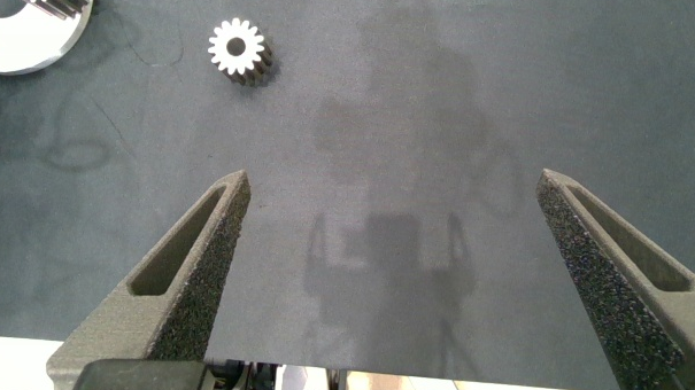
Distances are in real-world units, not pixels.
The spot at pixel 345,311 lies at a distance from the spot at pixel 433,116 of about 17.0 centimeters.
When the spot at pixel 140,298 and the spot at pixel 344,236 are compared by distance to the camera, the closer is the spot at pixel 140,298.
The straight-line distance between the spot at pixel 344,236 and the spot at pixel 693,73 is 30.2 centimeters.
